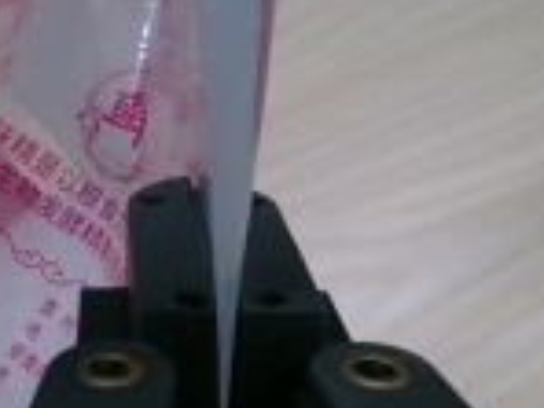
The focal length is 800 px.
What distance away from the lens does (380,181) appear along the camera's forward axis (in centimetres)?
30.3

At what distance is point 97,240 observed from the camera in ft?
0.411

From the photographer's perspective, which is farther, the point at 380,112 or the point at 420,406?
the point at 380,112

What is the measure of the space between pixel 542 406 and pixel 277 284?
0.187 metres

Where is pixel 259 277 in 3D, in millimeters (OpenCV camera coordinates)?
(-2, 8, 89)

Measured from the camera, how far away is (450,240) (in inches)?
11.36

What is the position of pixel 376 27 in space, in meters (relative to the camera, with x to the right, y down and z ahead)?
(0.044, -0.077, 0.366)

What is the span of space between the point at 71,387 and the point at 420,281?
0.710ft

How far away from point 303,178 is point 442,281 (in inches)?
2.42

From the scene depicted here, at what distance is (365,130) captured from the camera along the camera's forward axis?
0.320 m

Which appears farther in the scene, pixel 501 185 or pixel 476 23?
pixel 476 23

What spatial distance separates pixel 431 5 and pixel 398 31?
0.088ft

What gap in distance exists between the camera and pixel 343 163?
0.307 metres

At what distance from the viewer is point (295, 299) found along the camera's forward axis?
0.278 feet

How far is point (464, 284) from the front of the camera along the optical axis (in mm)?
276

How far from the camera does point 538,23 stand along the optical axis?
38.2 centimetres
